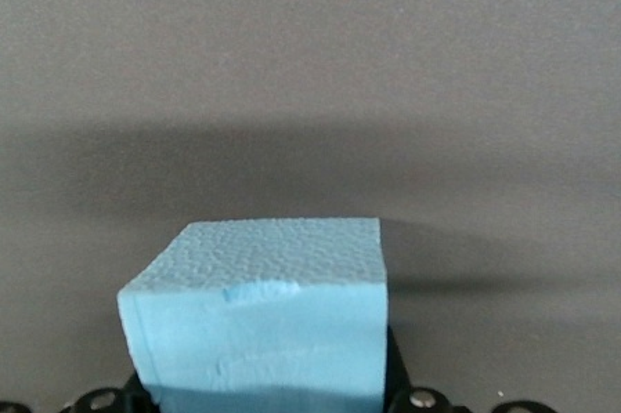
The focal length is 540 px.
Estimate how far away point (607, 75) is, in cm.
14.1
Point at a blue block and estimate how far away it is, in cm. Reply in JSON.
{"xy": [257, 319], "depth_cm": 11.7}
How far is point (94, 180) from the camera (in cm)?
16.7
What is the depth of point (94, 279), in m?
0.176
